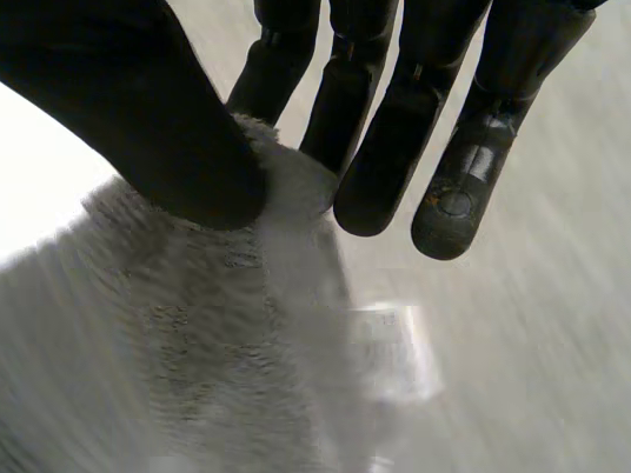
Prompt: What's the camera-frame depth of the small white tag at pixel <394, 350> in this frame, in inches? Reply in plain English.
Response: The distance from the camera to the small white tag at pixel <394, 350> is 24.7 in.

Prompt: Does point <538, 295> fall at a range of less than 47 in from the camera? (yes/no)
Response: Yes

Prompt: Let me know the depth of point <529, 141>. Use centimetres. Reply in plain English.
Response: Along the camera's viewing axis, point <529, 141> is 54.7 cm out.

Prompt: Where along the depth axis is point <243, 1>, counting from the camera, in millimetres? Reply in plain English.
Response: From the lens, point <243, 1> is about 584 mm away.

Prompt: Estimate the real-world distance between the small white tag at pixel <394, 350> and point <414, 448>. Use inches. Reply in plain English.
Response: The estimated distance from point <414, 448> to the small white tag at pixel <394, 350> is 5.9 in.

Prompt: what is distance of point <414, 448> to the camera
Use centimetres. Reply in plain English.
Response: The camera sees point <414, 448> at a depth of 64.6 cm.

